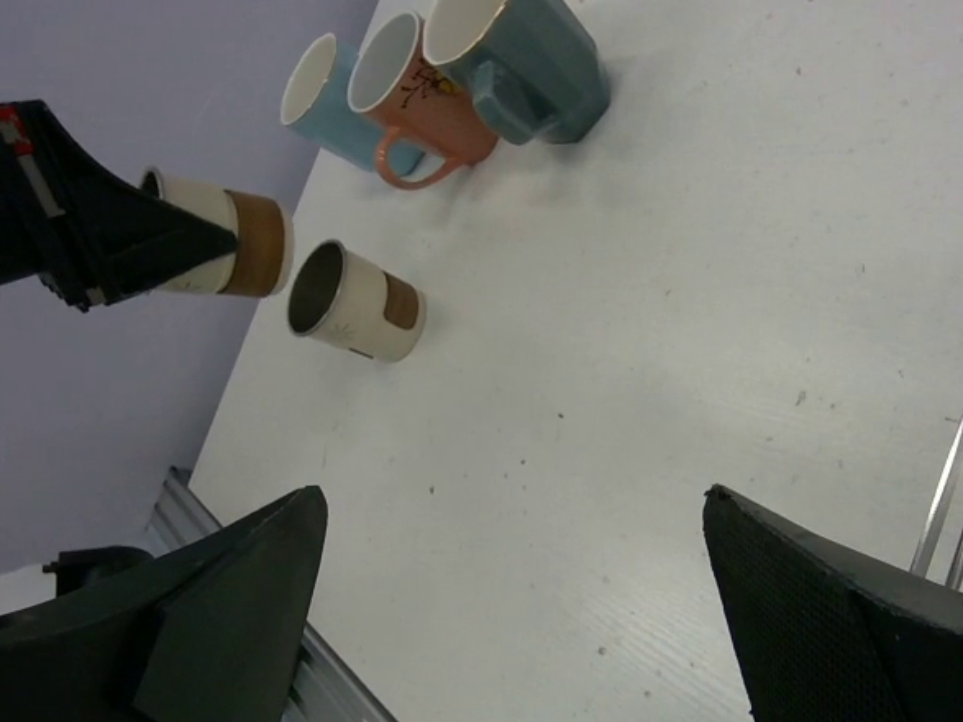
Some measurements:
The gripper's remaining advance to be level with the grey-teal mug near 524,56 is 318 mm.
